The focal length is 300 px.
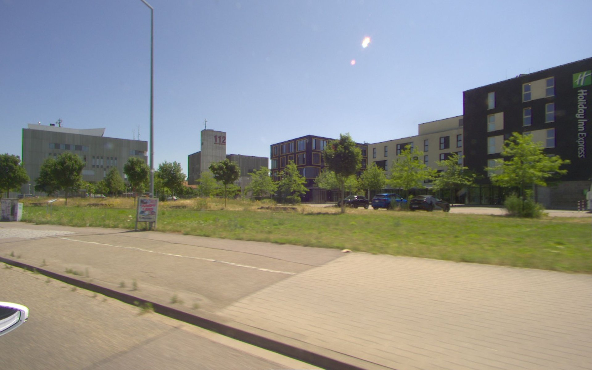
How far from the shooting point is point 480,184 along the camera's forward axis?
42.8m

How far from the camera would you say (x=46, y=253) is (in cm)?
715

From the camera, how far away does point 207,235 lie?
389 inches

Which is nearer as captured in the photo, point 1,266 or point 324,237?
point 1,266

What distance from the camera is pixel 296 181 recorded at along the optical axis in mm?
43959

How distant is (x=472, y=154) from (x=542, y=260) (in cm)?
4325

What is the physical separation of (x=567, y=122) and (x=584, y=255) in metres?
38.8

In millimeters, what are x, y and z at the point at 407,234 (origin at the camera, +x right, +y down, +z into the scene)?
(3956, 1511, 10824)

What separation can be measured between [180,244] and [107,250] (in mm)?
1757

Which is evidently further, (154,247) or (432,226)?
(432,226)

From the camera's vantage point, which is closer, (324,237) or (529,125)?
(324,237)

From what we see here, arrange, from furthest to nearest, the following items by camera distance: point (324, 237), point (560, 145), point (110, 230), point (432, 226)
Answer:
point (560, 145) > point (432, 226) > point (110, 230) > point (324, 237)

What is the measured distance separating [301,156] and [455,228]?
64770mm

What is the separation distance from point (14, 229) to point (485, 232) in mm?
18652

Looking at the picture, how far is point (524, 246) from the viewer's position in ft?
27.6

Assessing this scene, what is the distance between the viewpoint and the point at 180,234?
33.8 feet

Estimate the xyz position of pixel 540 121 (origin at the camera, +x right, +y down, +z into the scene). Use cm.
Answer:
(3017, -816, 3733)

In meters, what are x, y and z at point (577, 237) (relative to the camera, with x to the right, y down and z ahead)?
(9.35, 1.50, 10.07)

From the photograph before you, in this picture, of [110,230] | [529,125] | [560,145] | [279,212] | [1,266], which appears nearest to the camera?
[1,266]

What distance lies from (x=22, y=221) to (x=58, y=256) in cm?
1166

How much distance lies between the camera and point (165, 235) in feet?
33.1

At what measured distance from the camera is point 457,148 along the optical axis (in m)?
55.0

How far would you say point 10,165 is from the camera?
4144cm
